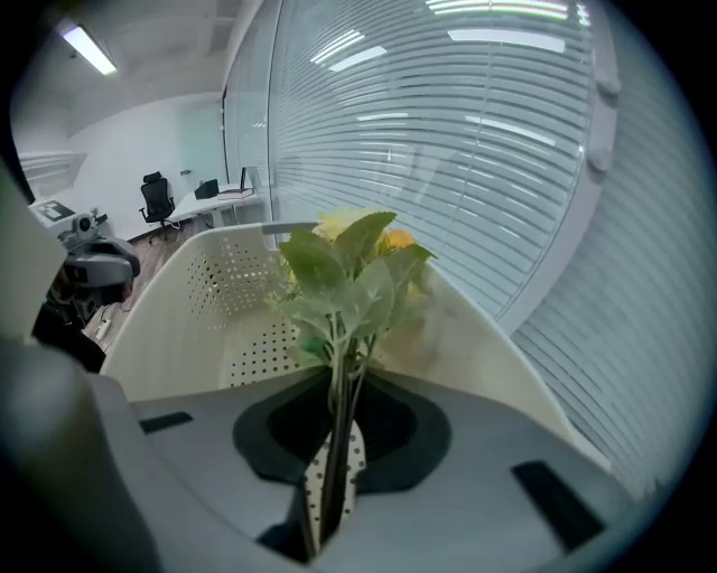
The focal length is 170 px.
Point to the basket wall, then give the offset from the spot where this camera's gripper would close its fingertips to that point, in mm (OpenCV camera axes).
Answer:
(214, 303), offset (-180, -28, 81)

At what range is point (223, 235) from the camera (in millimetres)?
168

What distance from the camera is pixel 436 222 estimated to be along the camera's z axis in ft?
0.883

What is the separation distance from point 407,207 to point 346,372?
312mm

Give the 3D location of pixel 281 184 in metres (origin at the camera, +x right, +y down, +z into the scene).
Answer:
(-0.351, -0.492, 0.711)

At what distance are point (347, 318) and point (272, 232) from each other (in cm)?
16.1

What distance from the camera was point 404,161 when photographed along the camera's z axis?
0.267m

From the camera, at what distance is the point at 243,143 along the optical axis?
97.6 centimetres

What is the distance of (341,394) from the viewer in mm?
85

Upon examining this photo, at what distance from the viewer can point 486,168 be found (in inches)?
6.88

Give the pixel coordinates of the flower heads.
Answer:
(342, 274)

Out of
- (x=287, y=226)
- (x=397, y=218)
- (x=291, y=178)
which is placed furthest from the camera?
(x=291, y=178)

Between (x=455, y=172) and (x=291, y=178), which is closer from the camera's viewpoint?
(x=455, y=172)

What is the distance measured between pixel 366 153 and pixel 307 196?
31.9 cm

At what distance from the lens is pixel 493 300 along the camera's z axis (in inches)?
8.97

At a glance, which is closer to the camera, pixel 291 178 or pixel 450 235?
pixel 450 235

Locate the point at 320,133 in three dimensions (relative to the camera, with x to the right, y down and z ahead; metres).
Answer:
(-0.099, -0.454, 0.399)

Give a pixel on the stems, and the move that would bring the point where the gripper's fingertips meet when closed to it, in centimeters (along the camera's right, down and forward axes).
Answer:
[342,381], offset (0.0, 0.1, -1.9)

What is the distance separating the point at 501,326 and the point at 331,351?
0.284 m

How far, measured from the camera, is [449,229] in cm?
25.5
